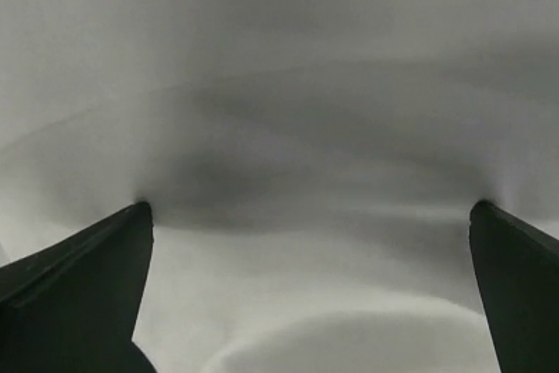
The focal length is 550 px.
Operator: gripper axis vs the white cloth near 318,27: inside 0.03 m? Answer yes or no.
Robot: No
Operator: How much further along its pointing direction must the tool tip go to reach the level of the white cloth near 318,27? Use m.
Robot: 0.010
